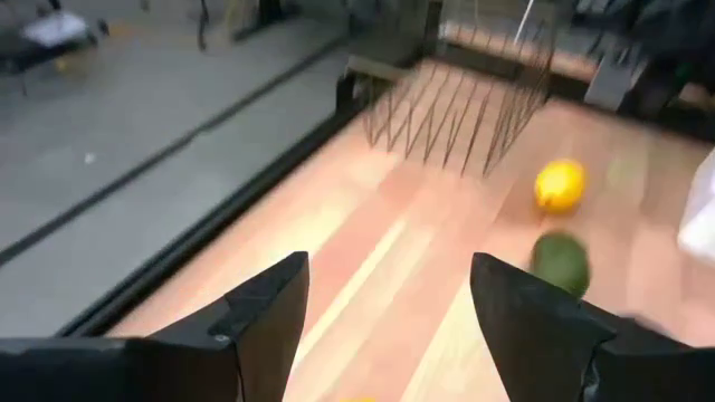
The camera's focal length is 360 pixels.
What is the depth value of the spot at (603, 117) in inches? Answer: 21.6 inches.
I want to know how far the spot at (104, 40) is from the camera. Use inches. Answer: 100.3 inches.
How much farther away does the spot at (312, 47) sit than the spot at (627, 206) in inches? Answer: 82.7 inches.
Please give distance of the spot at (227, 156) from the spot at (104, 40). Use inches. Answer: 67.3 inches.
Please report the distance between the lens and the spot at (535, 127). Use inches. Answer: 20.8 inches.
